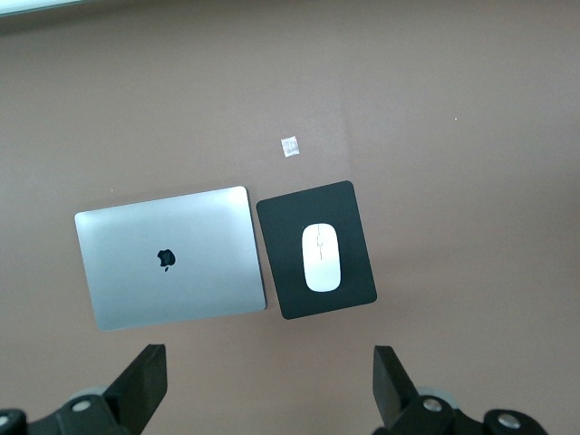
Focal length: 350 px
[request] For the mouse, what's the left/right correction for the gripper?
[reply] 2.2 inches to the right
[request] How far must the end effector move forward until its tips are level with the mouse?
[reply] 15.9 inches
